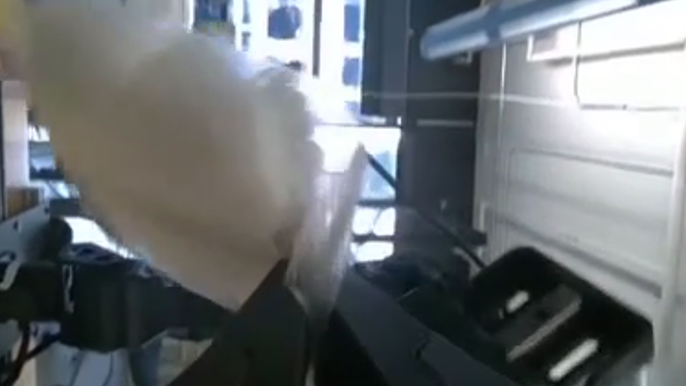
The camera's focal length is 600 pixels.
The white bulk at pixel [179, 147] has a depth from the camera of 11 centimeters.
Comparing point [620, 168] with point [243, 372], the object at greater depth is point [620, 168].
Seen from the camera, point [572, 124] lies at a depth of 386 centimeters.
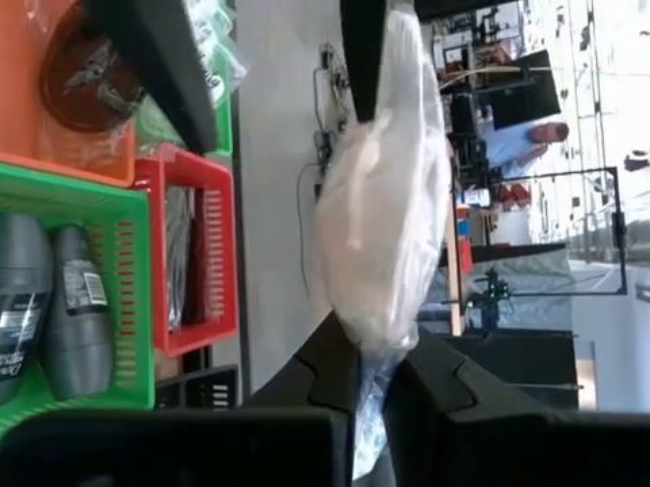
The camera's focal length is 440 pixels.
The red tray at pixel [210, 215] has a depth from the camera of 41 centimeters.
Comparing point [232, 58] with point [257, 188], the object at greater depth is point [257, 188].
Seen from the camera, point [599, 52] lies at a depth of 344 centimeters.
